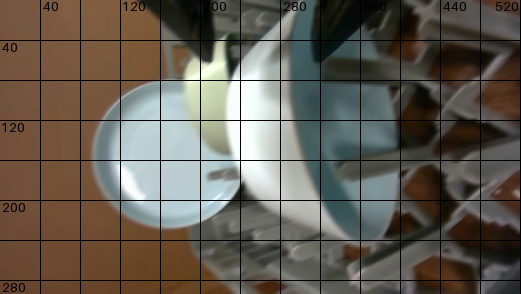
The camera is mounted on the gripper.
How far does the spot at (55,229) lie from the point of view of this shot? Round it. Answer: 41 cm
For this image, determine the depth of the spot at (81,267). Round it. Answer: 43 cm
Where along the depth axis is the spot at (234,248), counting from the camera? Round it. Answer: 36 cm
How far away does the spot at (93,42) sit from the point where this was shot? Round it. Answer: 43 cm
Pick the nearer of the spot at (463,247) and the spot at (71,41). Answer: the spot at (463,247)
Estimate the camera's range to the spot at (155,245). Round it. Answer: 48 cm
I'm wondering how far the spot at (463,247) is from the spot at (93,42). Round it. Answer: 54 cm
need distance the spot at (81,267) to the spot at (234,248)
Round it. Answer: 27 cm
